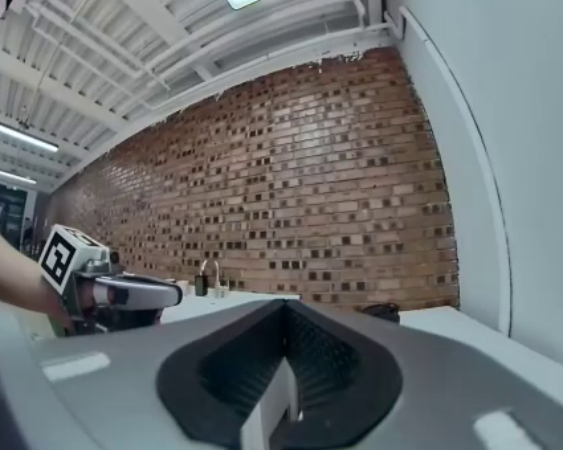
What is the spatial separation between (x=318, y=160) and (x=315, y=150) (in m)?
0.074

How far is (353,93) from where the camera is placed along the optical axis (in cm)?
108.5

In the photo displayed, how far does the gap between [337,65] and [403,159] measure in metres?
0.860

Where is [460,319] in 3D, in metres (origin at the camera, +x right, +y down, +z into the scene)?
(0.710, 0.404, 0.613)

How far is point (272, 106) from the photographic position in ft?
4.264

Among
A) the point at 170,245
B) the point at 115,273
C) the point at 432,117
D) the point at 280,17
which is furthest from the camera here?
the point at 170,245

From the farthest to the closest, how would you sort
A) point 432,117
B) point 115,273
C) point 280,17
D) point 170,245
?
point 170,245
point 280,17
point 432,117
point 115,273

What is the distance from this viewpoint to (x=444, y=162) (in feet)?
2.724

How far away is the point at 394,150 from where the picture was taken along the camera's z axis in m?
0.970

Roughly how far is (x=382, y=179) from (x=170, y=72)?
1.967 m

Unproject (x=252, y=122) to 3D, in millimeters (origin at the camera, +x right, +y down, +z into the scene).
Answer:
(-218, -748, 1345)

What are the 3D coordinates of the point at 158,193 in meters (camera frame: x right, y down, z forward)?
(-1.119, -0.262, 1.648)

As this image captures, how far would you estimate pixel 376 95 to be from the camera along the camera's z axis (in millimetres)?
1025

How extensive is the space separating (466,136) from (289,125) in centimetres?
100.9

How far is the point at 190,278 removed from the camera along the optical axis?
1391mm

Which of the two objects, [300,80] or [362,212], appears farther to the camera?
[300,80]

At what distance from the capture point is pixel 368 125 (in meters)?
1.033

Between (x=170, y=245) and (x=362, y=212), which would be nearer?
(x=362, y=212)

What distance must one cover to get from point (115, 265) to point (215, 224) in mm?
1142

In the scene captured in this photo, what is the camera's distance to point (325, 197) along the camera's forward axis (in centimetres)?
109.1

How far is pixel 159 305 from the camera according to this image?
0.667 ft

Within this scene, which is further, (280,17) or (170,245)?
(170,245)

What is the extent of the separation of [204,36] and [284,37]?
2.380 feet
